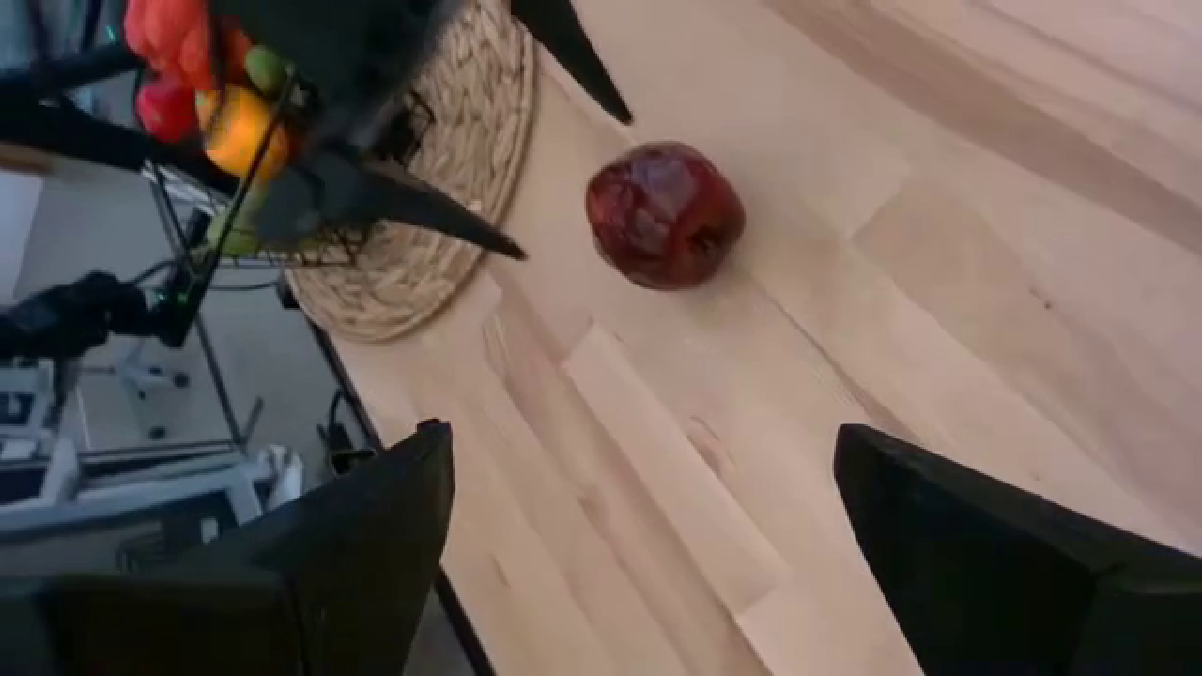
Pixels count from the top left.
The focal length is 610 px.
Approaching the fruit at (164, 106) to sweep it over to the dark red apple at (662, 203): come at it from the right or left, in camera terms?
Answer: left
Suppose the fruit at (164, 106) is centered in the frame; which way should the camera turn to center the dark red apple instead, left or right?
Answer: right
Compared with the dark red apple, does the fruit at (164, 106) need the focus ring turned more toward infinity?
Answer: yes
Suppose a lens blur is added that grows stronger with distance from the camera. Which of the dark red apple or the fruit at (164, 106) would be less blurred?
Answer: the dark red apple
